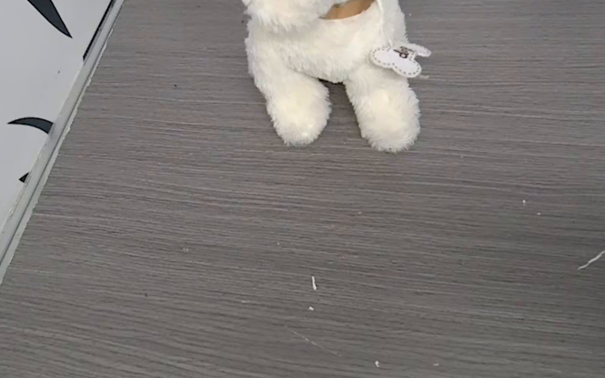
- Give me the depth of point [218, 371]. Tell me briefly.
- Around 0.323 m.
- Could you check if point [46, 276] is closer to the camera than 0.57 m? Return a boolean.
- True
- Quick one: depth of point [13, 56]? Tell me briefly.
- About 0.470 m from the camera.
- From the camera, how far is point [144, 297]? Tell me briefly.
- Close to 0.358 m.
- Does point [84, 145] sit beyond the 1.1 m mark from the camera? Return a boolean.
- False
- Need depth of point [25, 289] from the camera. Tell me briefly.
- Roughly 0.369 m from the viewpoint.
